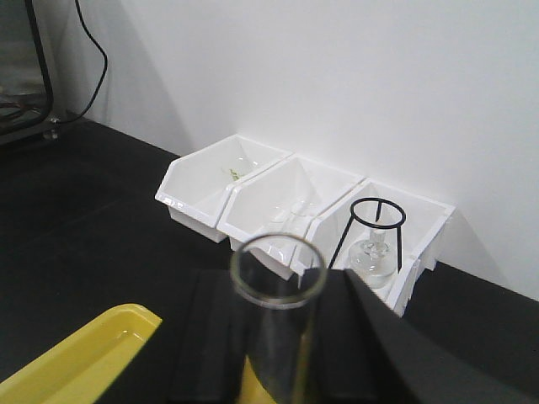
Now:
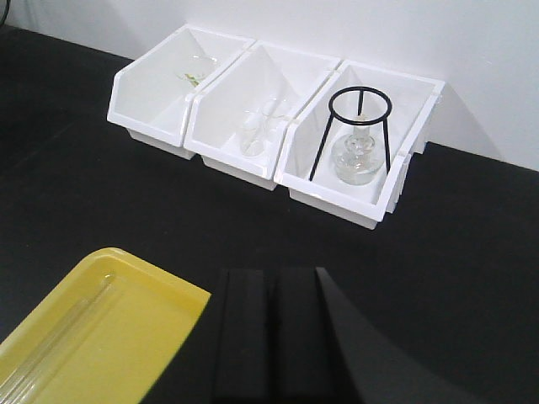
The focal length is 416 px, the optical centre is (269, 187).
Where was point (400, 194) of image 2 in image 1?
[409, 299]
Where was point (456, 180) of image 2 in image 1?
[463, 298]
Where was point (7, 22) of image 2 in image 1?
[85, 115]
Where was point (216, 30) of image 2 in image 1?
[260, 141]
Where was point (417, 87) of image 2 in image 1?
[429, 208]
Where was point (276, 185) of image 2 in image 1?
[292, 273]
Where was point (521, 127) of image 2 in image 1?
[525, 257]
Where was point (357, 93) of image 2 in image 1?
[376, 203]
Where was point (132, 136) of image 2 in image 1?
[171, 216]
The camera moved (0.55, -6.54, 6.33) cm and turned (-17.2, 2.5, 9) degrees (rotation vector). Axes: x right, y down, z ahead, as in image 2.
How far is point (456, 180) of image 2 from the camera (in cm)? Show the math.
In image 1: (463, 298)
Lens distortion: small
Corrected for the turn = (463, 298) rotated by (17.2, -2.5, -9) degrees = (442, 141)
Parallax in y = 141 - 180 = -39 px
Pixels from centre = 141 - 187 = -46 px
Depth = (focal length · move down - pixels from centre · move ahead) / parallax = (416 · (-6.54) - (-46) · 6.33) / (-39) = (-2720.64 - (-291.18)) / (-39) = -2429.46 / (-39) = 62.3 cm
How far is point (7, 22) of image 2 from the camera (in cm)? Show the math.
In image 1: (85, 115)
Lens distortion: small
Corrected for the turn = (85, 115) rotated by (17.2, -2.5, -9) degrees = (23, 9)
Parallax in x = 23 - 7 = 16 px
Pixels from centre = 23 - 269 = -246 px
Depth = (focal length · move right - pixels from centre · move ahead) / parallax = (416 · 0.55 - (-246) · 6.33) / 16 = (228.8 - (-1557.18)) / 16 = 1785.98 / 16 = 111.6 cm
